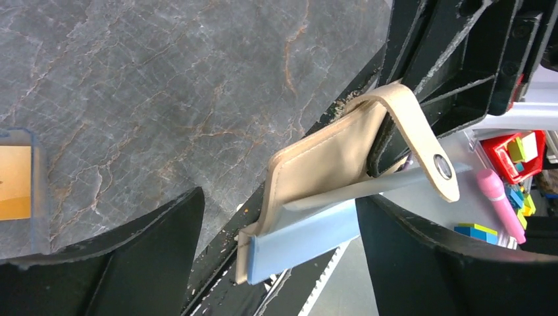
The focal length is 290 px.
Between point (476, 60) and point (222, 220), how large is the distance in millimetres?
277

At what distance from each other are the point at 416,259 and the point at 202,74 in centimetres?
32.1

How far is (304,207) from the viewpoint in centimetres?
10.8

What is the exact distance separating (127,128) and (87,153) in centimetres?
4.3

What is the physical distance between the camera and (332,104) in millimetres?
450

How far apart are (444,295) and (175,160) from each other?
0.289 meters

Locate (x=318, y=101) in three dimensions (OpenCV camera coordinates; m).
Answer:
(0.053, -0.089, 0.436)

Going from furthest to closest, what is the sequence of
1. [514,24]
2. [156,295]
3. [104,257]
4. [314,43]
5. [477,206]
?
[477,206], [314,43], [514,24], [156,295], [104,257]

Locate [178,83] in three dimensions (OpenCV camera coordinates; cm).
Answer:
(-12.0, -8.6, 32.4)

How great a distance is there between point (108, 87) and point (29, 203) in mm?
130

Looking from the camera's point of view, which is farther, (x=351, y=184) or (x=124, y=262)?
(x=351, y=184)

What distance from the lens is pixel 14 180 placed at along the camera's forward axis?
0.207 meters

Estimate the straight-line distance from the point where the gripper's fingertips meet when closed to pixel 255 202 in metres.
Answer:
0.216

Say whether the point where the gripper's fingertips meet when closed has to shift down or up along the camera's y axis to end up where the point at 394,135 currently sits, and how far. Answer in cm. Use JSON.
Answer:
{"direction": "up", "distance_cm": 2.9}

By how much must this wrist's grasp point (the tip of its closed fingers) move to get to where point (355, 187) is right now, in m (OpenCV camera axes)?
(0.033, -0.006, -0.028)

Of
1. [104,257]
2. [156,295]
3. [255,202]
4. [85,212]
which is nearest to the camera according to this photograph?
[104,257]

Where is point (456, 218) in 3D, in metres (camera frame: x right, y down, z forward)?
(0.362, 0.123, 0.592)

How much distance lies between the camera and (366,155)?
131mm

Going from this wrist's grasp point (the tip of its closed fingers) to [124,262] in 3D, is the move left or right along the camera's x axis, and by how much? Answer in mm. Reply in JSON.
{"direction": "left", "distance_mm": 39}

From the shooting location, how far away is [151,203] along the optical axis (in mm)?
291

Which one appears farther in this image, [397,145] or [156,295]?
[397,145]

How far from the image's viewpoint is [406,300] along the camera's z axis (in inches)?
3.53

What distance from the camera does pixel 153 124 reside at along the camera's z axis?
30.3cm

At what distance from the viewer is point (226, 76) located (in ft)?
1.174

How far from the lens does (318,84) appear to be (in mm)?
441

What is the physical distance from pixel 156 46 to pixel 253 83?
122 mm

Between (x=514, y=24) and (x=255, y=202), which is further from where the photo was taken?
(x=255, y=202)
